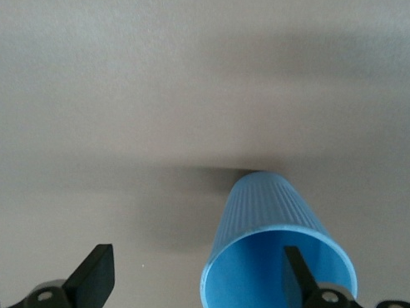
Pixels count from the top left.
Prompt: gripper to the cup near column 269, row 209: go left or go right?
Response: Going by the photo, right.

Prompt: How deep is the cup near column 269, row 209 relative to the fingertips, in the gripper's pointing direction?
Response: About 6 mm.

